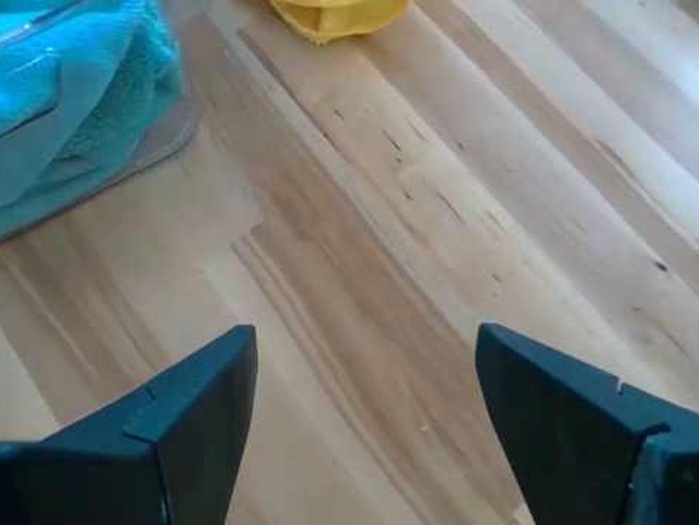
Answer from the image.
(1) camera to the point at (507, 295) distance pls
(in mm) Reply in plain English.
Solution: The estimated depth of the point at (507, 295) from the camera is 225 mm.
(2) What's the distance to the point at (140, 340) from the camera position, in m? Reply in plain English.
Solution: The z-distance from the camera to the point at (140, 340) is 0.209 m.
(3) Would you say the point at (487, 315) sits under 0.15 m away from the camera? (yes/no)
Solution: No
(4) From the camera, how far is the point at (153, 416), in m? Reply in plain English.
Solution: The point at (153, 416) lies at roughly 0.062 m from the camera.
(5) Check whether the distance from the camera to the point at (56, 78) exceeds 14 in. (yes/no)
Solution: No
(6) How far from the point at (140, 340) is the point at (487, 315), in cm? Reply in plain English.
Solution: The distance of the point at (487, 315) from the point at (140, 340) is about 15.9 cm.
